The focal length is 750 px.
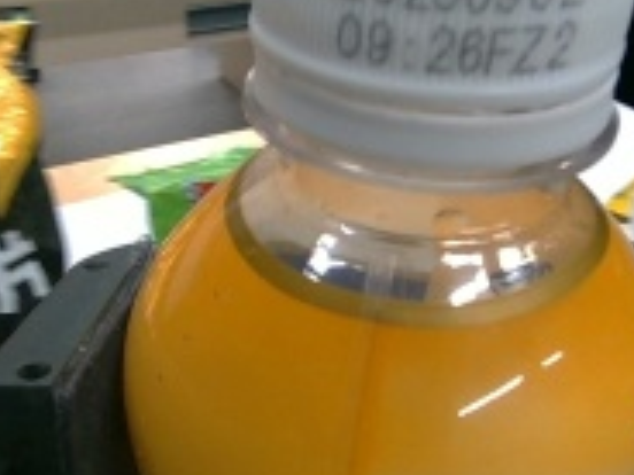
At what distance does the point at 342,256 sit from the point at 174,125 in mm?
2004

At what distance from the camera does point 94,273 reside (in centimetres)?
9.0

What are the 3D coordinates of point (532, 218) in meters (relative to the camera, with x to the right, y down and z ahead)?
(0.019, -0.002, 0.067)

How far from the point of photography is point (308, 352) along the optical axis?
6.6cm

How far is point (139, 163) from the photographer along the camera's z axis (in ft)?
1.936

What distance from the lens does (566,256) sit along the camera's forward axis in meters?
0.069

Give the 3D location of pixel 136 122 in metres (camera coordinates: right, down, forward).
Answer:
(-0.489, -0.312, 2.020)

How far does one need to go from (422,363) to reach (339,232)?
0.014 meters

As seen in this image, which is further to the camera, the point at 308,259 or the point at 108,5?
the point at 108,5

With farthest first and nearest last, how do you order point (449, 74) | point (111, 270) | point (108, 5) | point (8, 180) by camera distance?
1. point (108, 5)
2. point (8, 180)
3. point (111, 270)
4. point (449, 74)

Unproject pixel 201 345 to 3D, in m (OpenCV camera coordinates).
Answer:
(-0.011, 0.010, 0.071)

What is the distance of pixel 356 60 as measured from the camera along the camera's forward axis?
0.184 ft

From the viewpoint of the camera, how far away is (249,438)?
6.7cm

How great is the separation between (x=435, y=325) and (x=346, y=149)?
1.7 cm

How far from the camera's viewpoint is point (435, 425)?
0.206ft

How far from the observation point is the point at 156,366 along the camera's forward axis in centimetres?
7.4

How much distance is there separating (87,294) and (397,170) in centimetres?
4.2

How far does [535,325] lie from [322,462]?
0.022 metres

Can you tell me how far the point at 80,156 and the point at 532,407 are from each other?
74.17 inches

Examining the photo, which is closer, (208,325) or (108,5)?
(208,325)

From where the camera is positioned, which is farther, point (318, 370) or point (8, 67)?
point (8, 67)

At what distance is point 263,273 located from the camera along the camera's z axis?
2.73 inches

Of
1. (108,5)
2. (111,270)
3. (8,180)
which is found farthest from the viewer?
(108,5)
